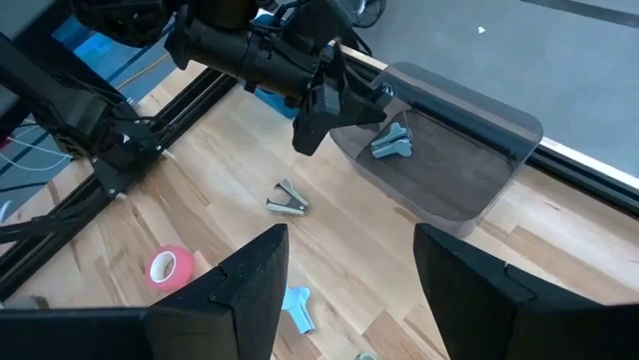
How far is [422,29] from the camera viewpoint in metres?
1.734

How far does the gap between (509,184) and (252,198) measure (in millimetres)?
342

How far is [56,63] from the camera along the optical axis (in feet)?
2.712

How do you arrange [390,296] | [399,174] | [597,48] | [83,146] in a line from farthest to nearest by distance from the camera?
[597,48], [83,146], [399,174], [390,296]

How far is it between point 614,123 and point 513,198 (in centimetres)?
122.2

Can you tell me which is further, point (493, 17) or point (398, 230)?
point (493, 17)

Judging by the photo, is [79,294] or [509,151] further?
[79,294]

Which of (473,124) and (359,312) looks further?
(473,124)

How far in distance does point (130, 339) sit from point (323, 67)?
32.1cm

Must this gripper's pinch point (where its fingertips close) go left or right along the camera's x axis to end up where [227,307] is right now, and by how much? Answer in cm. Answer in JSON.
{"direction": "left", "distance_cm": 2.8}

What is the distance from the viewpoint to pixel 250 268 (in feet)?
0.241

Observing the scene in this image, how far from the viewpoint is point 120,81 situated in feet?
8.367

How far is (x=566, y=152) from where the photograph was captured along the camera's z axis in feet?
1.181

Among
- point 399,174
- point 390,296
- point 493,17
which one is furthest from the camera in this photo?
point 493,17

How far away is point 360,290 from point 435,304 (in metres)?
0.300

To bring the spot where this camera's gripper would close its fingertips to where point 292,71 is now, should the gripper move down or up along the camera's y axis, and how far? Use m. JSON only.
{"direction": "up", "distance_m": 0.121}

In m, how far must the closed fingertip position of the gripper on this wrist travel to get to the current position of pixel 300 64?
0.233

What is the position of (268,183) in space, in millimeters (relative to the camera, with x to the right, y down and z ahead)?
(-87, 2, 489)

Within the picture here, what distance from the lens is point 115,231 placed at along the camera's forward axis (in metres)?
0.544

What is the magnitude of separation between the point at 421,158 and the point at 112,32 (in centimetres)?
35.5

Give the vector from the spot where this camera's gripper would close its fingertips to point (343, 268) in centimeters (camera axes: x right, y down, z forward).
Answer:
(1.1, 8.6, 28.5)

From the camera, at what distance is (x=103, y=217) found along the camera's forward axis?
0.571 meters

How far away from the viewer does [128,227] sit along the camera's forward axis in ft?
1.771

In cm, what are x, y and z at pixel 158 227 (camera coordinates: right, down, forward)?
(-26.9, 7.3, 51.8)

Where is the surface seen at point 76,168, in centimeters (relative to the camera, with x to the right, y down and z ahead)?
(-50.7, -2.7, 65.5)

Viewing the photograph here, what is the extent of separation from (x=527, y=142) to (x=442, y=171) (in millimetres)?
106

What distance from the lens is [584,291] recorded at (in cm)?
30.9
